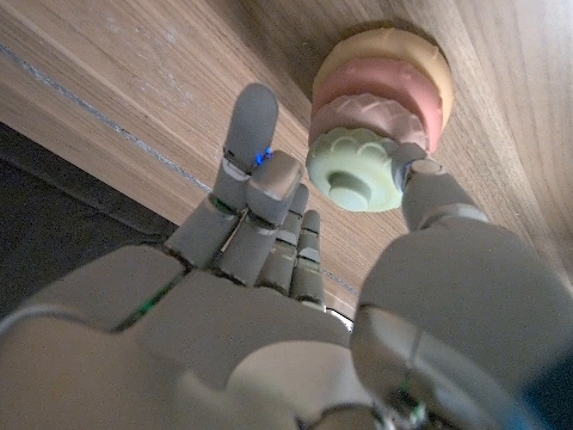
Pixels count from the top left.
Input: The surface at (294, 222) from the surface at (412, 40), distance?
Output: 0.113 metres.
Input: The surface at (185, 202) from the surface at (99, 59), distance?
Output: 0.254 metres.
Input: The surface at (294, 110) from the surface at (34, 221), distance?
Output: 0.525 metres.
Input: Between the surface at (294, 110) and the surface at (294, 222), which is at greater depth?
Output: The surface at (294, 110).
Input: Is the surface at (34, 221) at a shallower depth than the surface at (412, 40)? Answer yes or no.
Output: No.
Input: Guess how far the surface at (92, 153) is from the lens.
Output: 0.450 metres.
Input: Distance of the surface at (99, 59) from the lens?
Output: 0.262 metres.
